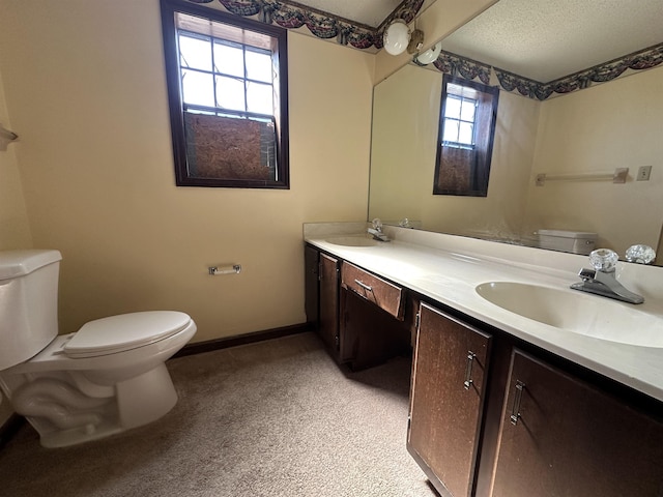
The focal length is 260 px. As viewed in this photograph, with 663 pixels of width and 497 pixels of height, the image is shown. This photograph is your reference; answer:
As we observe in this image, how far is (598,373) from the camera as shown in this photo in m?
0.48

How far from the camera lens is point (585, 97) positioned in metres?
0.94

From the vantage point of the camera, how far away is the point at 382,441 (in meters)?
1.15

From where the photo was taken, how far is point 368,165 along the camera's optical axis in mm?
2090

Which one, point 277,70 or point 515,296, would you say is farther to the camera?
point 277,70

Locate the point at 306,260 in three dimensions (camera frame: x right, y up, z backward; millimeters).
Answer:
(-191, -90, -1968)

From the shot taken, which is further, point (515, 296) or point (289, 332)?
point (289, 332)

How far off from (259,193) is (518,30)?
60.9 inches

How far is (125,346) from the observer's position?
42.8 inches

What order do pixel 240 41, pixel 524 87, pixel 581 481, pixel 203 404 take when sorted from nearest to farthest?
1. pixel 581 481
2. pixel 524 87
3. pixel 203 404
4. pixel 240 41

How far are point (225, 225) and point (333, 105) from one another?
114 cm

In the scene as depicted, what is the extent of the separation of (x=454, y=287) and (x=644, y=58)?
0.89 metres

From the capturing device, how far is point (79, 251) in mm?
1438

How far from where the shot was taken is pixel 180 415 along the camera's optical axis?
1.29 m

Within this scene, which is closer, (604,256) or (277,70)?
(604,256)

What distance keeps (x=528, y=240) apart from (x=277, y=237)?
1452 mm

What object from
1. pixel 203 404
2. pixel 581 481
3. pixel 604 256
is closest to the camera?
pixel 581 481

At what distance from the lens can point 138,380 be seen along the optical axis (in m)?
1.21

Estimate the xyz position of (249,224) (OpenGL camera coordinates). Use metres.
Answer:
(-0.56, 0.17, -1.78)

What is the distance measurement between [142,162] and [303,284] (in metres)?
1.27

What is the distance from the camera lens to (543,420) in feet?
1.86

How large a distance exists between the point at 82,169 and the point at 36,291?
0.69 metres

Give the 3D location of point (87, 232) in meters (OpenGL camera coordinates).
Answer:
(-1.34, 0.09, -1.44)
